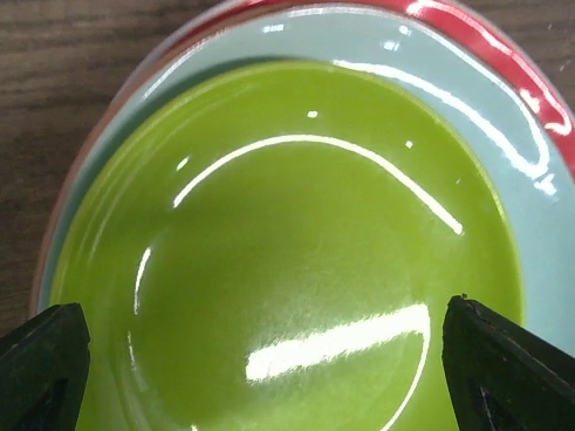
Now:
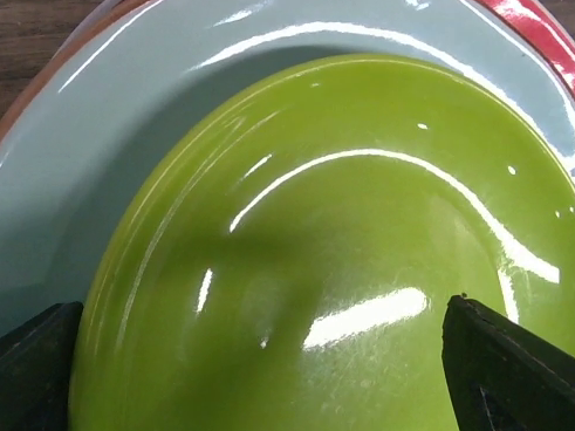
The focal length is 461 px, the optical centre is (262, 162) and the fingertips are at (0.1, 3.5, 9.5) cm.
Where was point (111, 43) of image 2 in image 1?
[165, 80]
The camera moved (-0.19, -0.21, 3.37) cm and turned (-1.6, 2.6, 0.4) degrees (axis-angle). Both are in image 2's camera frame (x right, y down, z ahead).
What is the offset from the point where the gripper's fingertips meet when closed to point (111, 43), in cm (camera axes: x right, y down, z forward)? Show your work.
Same point in image 1: (165, 80)
Lens distortion: small
Corrected for the turn = (165, 80) rotated by (1.6, -2.6, -0.4) degrees = (142, 66)
Shift in x = 142 - 111 = 31 px
Pixels from centre = 142 - 262 = -120 px
Depth = (focal length × move right - pixels from centre × move ahead) / shift = (461 × (-0.19) - (-120) × 3.37) / 31 = (-87.59 - (-404.4)) / 31 = 316.81 / 31 = 10.2 cm
Right of the camera = (x - centre x) × depth / focal length = (111 - 262) × 10.2 / 461 = -3.3 cm
Down from the camera = (y - centre y) × depth / focal length = (43 - 162) × 10.2 / 461 = -2.6 cm
Offset = (right, down, depth) - fingertips = (-3.3, -2.6, 10.2) - (0.1, 3.5, 9.5) = (-3.4, -6.1, 0.7) cm
Between the fingers? no
